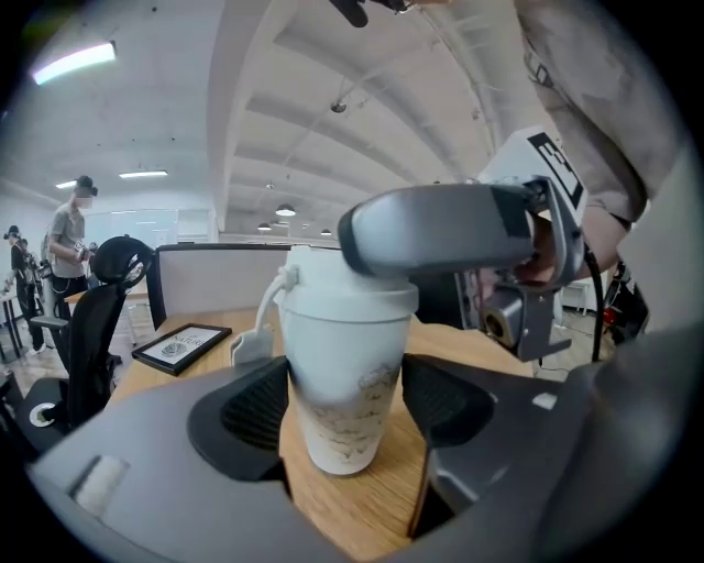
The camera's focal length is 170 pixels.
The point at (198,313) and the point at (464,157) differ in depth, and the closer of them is the point at (198,313).
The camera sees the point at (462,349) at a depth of 1.1 feet.
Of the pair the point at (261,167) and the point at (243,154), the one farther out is the point at (261,167).
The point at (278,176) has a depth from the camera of 14.9 feet.
